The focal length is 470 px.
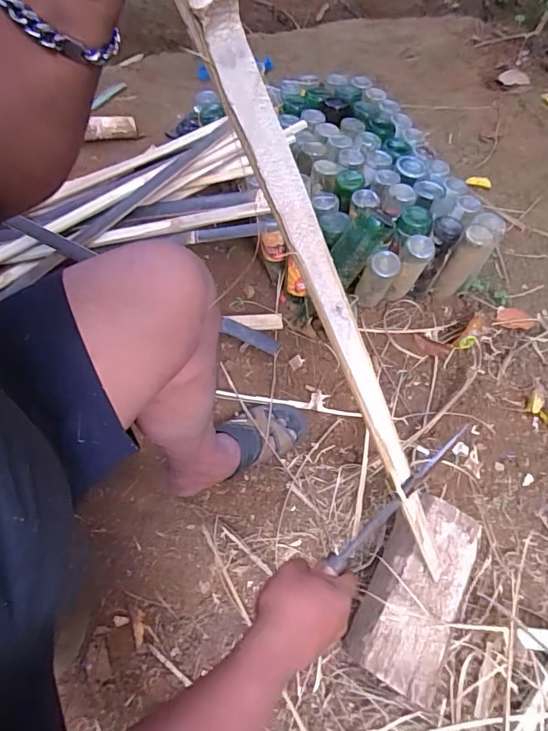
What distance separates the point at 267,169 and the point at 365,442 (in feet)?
2.229

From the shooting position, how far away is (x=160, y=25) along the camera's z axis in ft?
6.491

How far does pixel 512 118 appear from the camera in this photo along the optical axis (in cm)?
159.6

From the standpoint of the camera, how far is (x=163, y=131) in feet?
4.705

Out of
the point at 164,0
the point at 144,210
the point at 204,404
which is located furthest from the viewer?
the point at 164,0

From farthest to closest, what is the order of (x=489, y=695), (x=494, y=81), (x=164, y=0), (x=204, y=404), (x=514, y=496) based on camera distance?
1. (x=164, y=0)
2. (x=494, y=81)
3. (x=514, y=496)
4. (x=489, y=695)
5. (x=204, y=404)

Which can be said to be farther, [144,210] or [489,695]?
[144,210]

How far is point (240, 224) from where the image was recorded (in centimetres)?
92.3

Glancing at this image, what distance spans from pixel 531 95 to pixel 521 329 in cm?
114.9

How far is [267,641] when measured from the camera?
39.7 cm

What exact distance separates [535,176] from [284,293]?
928mm

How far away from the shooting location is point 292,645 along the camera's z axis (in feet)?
1.316

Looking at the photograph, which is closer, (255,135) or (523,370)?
(255,135)

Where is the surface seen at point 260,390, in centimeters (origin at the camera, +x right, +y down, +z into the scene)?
(-2.7, 5.0, 95.3)

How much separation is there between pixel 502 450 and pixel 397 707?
1.577 ft

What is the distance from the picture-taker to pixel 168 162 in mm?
1018

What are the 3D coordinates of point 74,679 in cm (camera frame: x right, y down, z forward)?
(-29.6, 46.5, 69.5)

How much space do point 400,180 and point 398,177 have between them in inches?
0.40

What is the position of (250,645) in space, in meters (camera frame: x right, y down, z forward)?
(-0.020, 0.235, 0.393)

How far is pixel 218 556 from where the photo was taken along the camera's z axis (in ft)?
2.626

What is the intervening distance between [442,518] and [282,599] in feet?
1.263

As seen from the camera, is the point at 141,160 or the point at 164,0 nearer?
the point at 141,160

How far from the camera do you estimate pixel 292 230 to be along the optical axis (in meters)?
0.318
